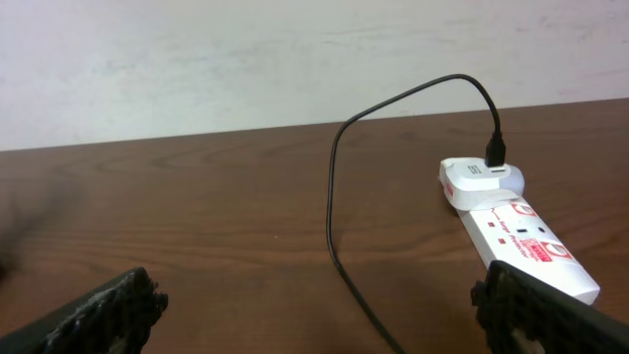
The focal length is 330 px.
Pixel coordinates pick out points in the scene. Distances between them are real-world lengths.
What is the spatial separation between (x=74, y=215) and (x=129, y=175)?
10.4 cm

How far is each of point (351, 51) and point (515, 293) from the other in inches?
20.86

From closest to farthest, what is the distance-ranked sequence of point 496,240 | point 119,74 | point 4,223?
point 496,240 < point 4,223 < point 119,74

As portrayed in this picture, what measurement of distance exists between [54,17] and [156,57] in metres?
0.17

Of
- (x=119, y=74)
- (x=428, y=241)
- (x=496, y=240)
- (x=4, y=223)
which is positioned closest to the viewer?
(x=496, y=240)

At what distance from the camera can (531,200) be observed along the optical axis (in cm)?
37.1

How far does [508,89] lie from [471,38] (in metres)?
0.12

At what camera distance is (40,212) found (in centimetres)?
47.7

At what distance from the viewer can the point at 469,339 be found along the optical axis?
0.814 ft

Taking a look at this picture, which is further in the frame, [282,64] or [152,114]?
[152,114]

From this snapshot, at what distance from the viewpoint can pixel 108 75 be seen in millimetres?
588

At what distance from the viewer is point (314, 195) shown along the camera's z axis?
0.43 m

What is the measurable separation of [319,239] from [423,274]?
11.1 centimetres

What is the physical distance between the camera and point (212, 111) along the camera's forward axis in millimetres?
618

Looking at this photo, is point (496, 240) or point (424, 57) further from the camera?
point (424, 57)

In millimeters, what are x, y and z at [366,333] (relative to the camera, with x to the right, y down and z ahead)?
(41, 124, 261)

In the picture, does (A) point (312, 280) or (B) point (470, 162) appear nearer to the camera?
(A) point (312, 280)

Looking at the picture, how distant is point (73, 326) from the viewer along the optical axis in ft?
0.22

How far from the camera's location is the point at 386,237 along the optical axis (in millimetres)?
348

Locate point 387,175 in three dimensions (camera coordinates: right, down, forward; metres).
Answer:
(0.098, -0.001, 0.445)

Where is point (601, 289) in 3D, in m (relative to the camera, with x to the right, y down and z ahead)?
(0.235, 0.092, 0.270)

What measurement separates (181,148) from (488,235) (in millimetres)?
522

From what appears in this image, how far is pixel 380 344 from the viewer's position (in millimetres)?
252
